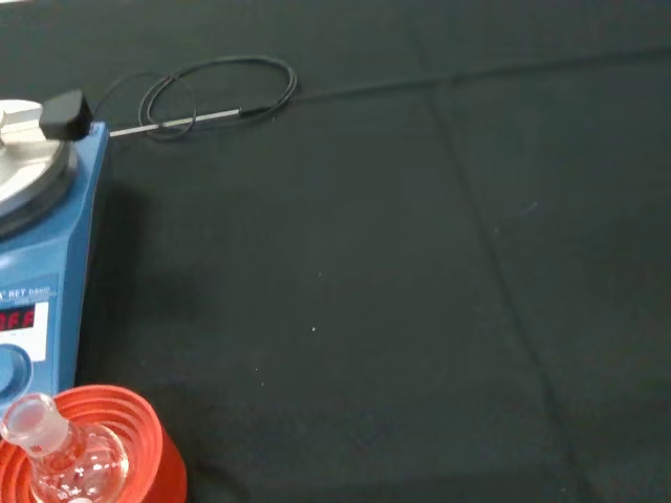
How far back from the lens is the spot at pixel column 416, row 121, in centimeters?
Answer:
60.7 centimetres
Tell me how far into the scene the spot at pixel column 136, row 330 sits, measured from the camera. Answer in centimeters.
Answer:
46.0 centimetres
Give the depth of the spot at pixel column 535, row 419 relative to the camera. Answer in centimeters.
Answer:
38.8 centimetres
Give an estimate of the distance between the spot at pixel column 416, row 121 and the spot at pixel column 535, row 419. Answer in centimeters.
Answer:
31.7 centimetres
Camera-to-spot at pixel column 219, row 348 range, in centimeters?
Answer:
44.4 centimetres
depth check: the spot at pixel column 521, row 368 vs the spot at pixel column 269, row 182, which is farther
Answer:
the spot at pixel column 269, row 182
